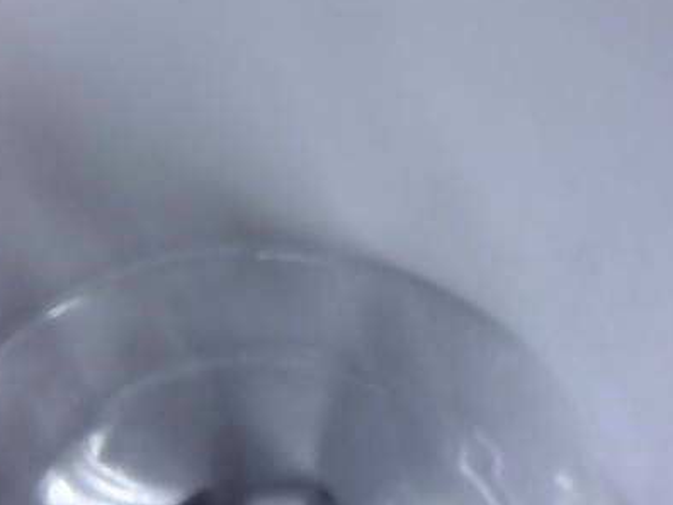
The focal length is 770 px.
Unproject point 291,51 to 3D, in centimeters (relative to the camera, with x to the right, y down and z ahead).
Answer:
(-0.5, -2.3, 8.6)

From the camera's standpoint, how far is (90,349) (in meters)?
0.098

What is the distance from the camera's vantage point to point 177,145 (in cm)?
9.0

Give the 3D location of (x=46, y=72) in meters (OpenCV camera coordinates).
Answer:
(-0.033, -0.020, 0.087)

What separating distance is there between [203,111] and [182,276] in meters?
0.020

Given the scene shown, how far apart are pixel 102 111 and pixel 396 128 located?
3.4 centimetres

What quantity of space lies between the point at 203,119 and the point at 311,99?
0.013 m

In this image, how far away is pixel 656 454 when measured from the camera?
0.338 feet

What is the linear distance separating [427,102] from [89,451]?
6.2 cm

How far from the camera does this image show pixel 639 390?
10.0 centimetres

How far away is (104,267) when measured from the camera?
0.307ft

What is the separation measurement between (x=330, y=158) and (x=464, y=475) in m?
0.046

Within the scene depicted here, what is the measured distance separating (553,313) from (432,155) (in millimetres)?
25

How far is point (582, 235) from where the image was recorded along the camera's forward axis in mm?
93

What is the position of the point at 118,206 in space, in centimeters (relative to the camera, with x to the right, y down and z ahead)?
(-2.6, -0.5, 9.1)

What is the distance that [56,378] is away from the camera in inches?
3.91

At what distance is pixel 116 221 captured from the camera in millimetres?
92

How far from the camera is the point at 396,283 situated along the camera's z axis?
0.094 meters
